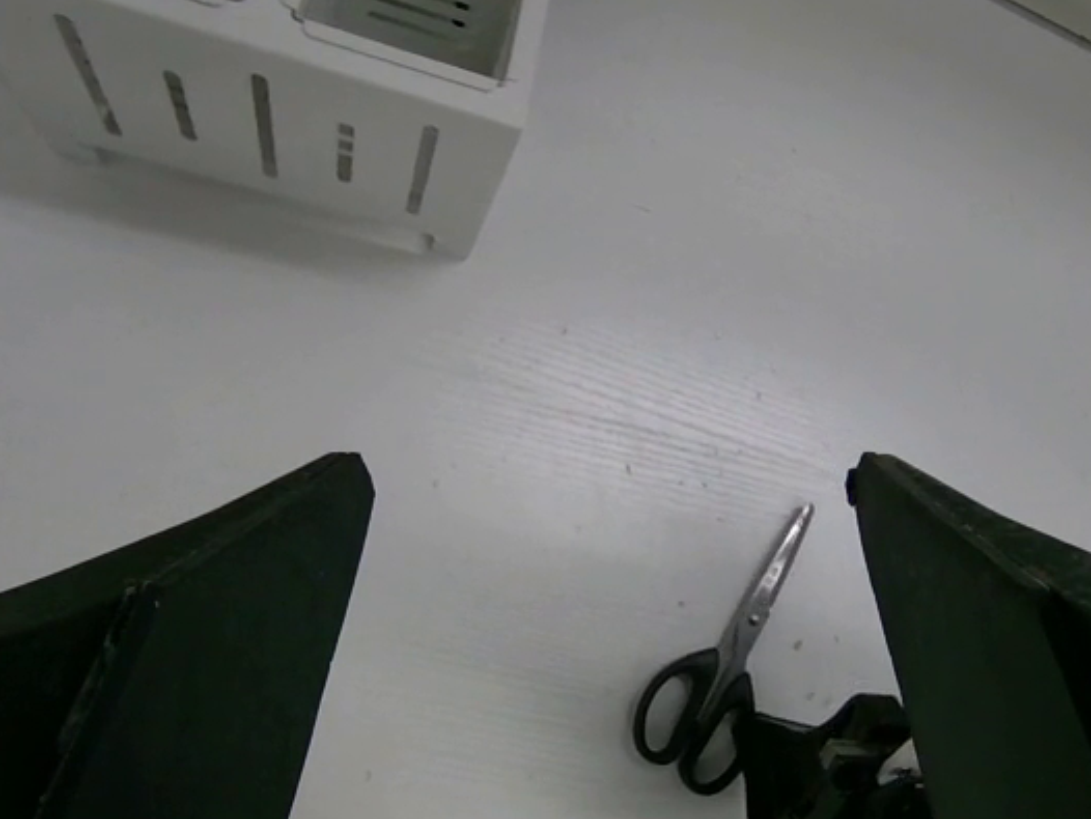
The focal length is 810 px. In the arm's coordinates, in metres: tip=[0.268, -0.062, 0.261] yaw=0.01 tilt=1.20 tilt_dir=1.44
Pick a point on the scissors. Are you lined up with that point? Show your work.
Scissors: pixel (716, 681)
Spot straight below the gripper: (441, 561)
Gap right in the image ≈ 0.139 m
Gap up in the image ≈ -0.055 m
Image right, in the arm's axes = (cos(yaw), sin(yaw)) = (cos(0.01), sin(0.01)) = (1.000, 0.010)
Image up, in the arm's axes = (-sin(yaw), cos(yaw)) = (-0.010, 1.000)
Move = gap right × image right + gap up × image up = 0.139 × (1.000, 0.010) + (-0.055) × (-0.010, 1.000) = (0.140, -0.054) m
New position = tip + move = (0.268, -0.062) + (0.140, -0.054) = (0.408, -0.116) m
Length of the move = √(0.140² + (-0.054)²) = 0.150 m
Lined up (within 0.02 m)? 0.150 ≥ 0.02, so no
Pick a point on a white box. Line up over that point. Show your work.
White box: pixel (353, 88)
Spot straight below the gripper: (441, 561)
Gap right in the image ≈ -0.056 m
Gap up in the image ≈ 0.156 m
Image right, in the arm's axes = (cos(yaw), sin(yaw)) = (cos(0.01), sin(0.01)) = (1.000, 0.010)
Image up, in the arm's axes = (-sin(yaw), cos(yaw)) = (-0.010, 1.000)
Move = gap right × image right + gap up × image up = -0.056 × (1.000, 0.010) + 0.156 × (-0.010, 1.000) = (-0.058, 0.155) m
New position = tip + move = (0.268, -0.062) + (-0.058, 0.155) = (0.210, 0.093) m
Length of the move = √((-0.058)² + 0.155²) = 0.165 m
Lined up before moving (within 0.02 m)? 0.165 ≥ 0.02, so no
